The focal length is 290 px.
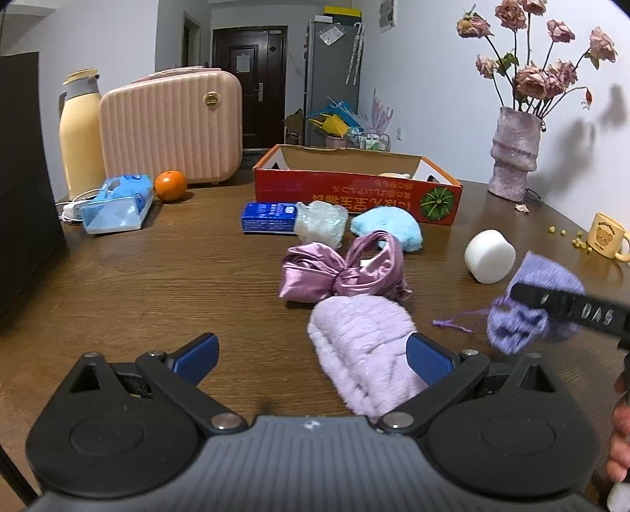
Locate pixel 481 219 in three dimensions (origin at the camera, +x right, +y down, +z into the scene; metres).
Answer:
(0.314, -0.082, 0.483)

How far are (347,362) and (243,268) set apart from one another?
0.592 feet

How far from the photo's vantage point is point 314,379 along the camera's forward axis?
7.86 inches

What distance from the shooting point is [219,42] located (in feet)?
11.132

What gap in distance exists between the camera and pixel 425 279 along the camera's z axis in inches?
12.27

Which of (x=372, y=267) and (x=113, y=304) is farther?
(x=113, y=304)

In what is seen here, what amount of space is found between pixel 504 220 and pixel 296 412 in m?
0.537

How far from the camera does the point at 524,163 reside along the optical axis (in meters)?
0.552

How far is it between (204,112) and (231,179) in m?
0.165

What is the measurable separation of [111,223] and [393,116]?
1.996 metres

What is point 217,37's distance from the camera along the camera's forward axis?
10.938ft

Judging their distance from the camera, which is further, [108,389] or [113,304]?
[113,304]

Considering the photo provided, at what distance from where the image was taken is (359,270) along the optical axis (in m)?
0.244

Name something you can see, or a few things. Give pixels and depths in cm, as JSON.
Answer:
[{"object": "pouch", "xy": [528, 311], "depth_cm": 15.7}, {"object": "yellow thermos", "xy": [81, 134], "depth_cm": 43.7}, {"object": "blue box", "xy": [270, 217], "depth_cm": 37.2}, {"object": "pink ribbed case", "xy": [171, 126], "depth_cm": 46.6}, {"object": "blue tissue pack", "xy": [118, 205], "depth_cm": 35.8}, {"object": "fuzzy lilac slipper", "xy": [362, 347], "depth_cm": 17.0}]

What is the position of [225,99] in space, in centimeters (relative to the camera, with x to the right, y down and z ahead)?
(-16.1, -29.8, 46.1)

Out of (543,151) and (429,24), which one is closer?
(543,151)

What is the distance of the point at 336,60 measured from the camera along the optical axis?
2.454 metres

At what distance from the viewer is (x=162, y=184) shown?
456mm
